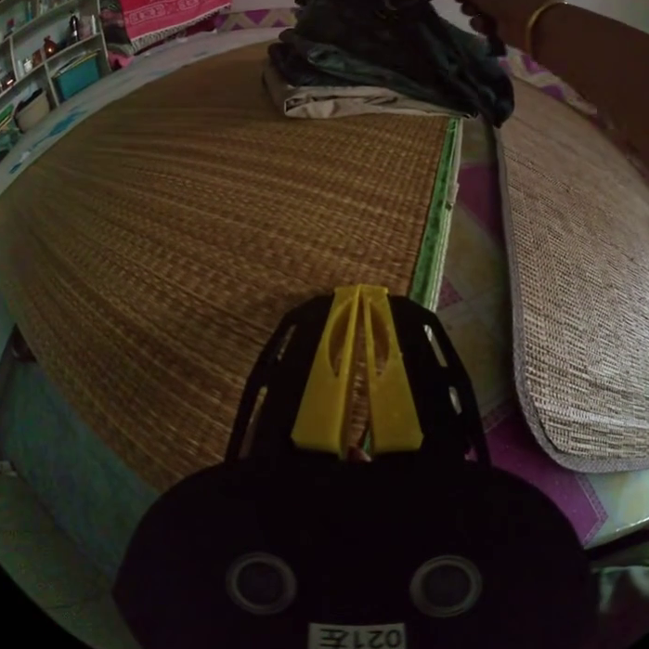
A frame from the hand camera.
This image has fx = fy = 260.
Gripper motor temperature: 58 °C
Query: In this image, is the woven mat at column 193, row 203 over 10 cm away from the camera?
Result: yes
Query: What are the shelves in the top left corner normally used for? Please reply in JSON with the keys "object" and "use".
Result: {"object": "shelves", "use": "storing and displaying household items"}
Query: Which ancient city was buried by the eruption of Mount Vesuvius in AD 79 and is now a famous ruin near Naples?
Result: Pompeii
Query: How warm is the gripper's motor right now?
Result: 58 °C
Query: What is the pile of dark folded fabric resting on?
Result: It is resting on the brown woven mat with the green edge.
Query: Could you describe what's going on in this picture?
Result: A gripper with yellow fingers is held over a broad surface covered with woven mats and a patterned cloth. Someone's arm reaches in from the upper right, near a pile of folded clothes. Shelves holding assorted items stand in the background at the upper left.
